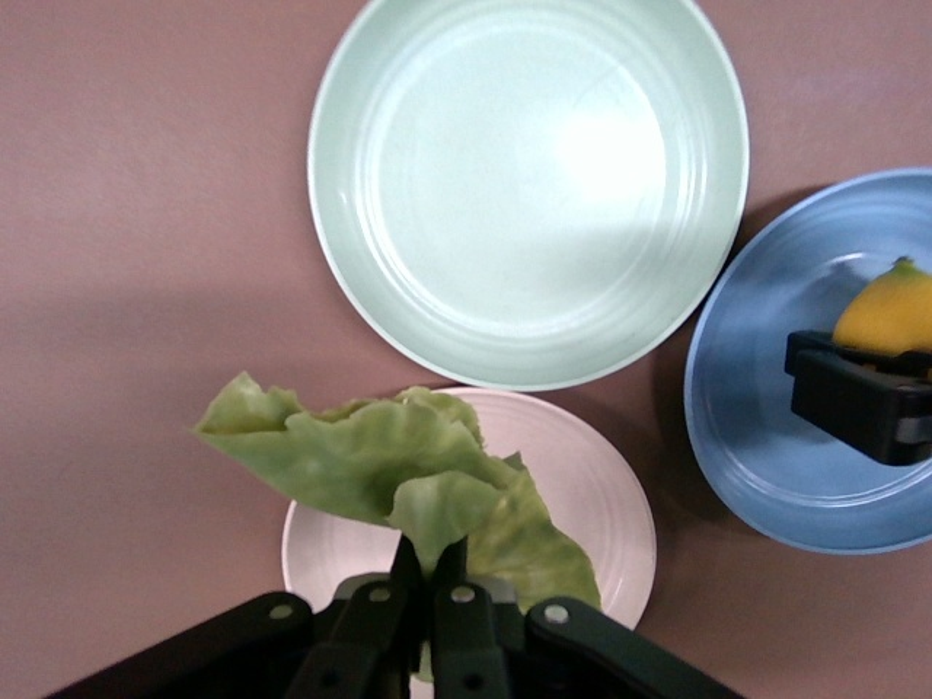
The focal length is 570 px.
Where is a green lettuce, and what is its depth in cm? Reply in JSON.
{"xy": [399, 462], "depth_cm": 13.5}
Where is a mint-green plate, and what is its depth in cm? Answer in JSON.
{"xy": [529, 163], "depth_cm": 27.1}
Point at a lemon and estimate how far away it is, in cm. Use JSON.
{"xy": [889, 319], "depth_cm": 24.2}
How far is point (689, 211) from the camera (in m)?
0.271
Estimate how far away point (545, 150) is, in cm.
27.0
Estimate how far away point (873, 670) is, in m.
0.350
